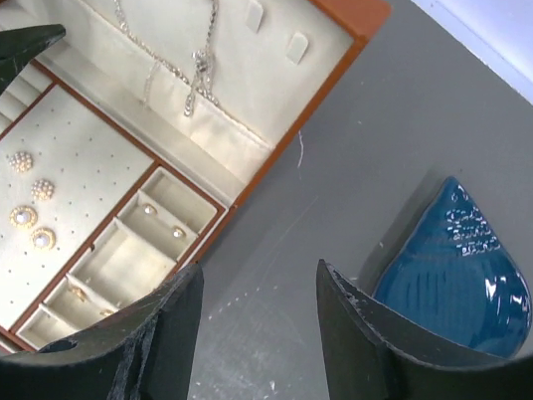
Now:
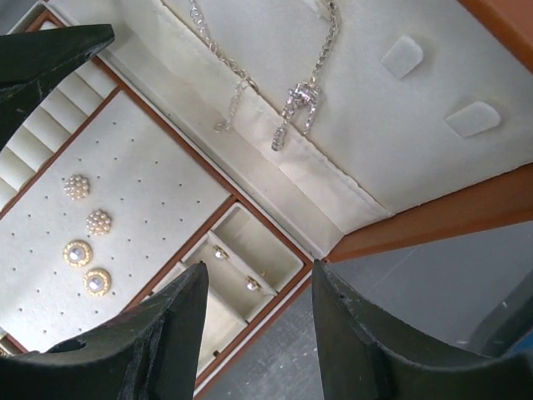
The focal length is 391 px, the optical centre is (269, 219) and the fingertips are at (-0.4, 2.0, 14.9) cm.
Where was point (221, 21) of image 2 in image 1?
[139, 17]
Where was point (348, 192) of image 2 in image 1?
[242, 138]
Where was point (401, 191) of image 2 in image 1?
[273, 123]
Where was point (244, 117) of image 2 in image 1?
[160, 92]
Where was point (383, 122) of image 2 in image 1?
[252, 69]
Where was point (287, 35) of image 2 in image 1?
[186, 17]
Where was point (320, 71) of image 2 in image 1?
[210, 40]
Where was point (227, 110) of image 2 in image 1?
[143, 90]
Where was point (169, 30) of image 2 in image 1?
[99, 31]
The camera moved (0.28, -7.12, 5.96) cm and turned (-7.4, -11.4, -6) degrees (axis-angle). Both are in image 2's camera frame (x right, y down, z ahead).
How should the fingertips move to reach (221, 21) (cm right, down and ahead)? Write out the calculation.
Same point in image 1: (139, 17)
Lens distortion: small
Corrected for the turn = (139, 17) rotated by (7.4, 11.4, 6) degrees = (239, -51)
Parallax in y = -51 − 21 = -72 px
Pixels from centre = -51 − 219 = -270 px
Depth = (focal length × move down − pixels from centre × move ahead) ÷ parallax = (391 × (-7.12) − (-270) × 5.96) ÷ (-72) = (-2783.92 − (-1609.2)) ÷ (-72) = -1174.72 ÷ (-72) = 16.3 cm
Right of the camera = (x − centre x) × depth ÷ focal length = (221 − 269) × 16.3 ÷ 391 = -2.0 cm
Down from the camera = (y − centre y) × depth ÷ focal length = (21 − 219) × 16.3 ÷ 391 = -8.3 cm
From the fingertips = (right, down, depth) − fingertips = (-2.0, -8.3, 16.3) − (-0.4, 2.0, 14.9) = (-1.6, -10.3, 1.4) cm
Would the fingertips close on that exact spot? no
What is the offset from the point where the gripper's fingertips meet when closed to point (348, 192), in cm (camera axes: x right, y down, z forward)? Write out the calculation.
Same point in image 1: (242, 138)
Lens distortion: small
Corrected for the turn = (242, 138) rotated by (7.4, 11.4, 6) degrees = (332, 84)
Parallax in y = 84 − 192 = -108 px
Pixels from centre = 84 − 219 = -135 px
Depth = (focal length × move down − pixels from centre × move ahead) ÷ parallax = (391 × (-7.12) − (-135) × 5.96) ÷ (-108) = (-2783.92 − (-804.6)) ÷ (-108) = -1979.32 ÷ (-108) = 18.3 cm
Right of the camera = (x − centre x) × depth ÷ focal length = (348 − 269) × 18.3 ÷ 391 = 3.7 cm
Down from the camera = (y − centre y) × depth ÷ focal length = (192 − 219) × 18.3 ÷ 391 = -1.3 cm
From the fingertips = (right, down, depth) − fingertips = (3.7, -1.3, 18.3) − (-0.4, 2.0, 14.9) = (4.1, -3.3, 3.4) cm
Would the fingertips close on that exact spot? no
